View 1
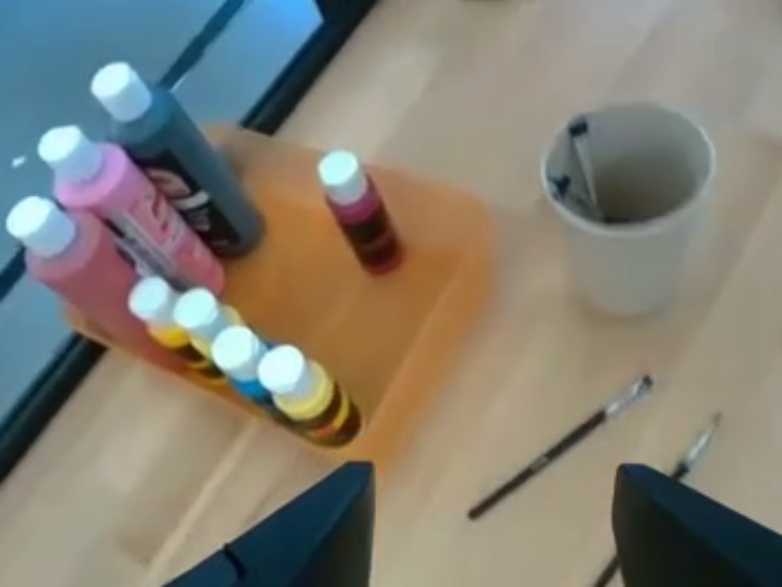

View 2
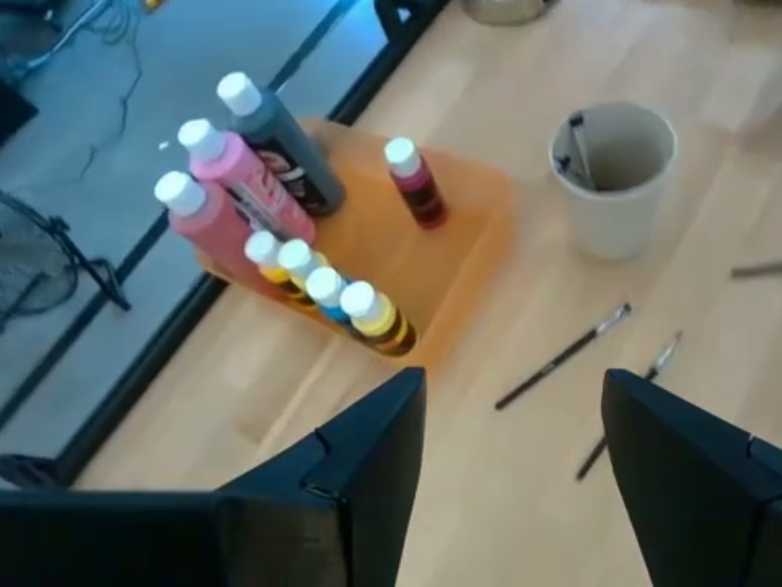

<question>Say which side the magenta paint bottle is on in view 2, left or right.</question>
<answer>Left.</answer>
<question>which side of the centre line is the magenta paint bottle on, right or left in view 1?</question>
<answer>Left.</answer>
